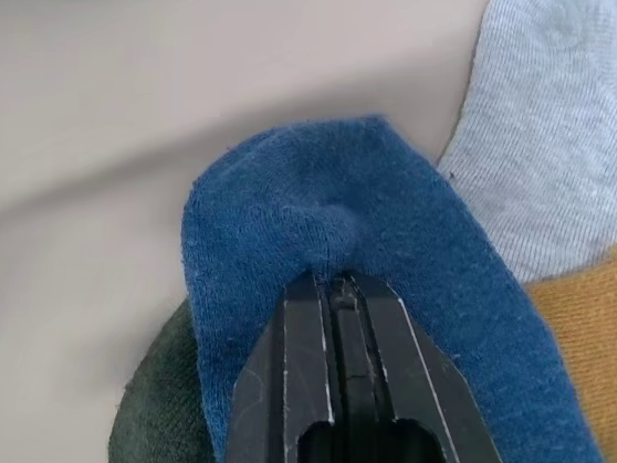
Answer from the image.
The surface at (494,209) sits 123 mm from the camera.
The royal blue sock at (358,229) is at a depth of 104 mm.
Between the surface at (500,49) and the surface at (53,329), the nearer to the camera turns out to be the surface at (53,329).
The Euclidean distance from the surface at (53,329) to the royal blue sock at (358,229) measures 79 mm.
By my estimate, the surface at (134,272) is 110 mm from the camera.
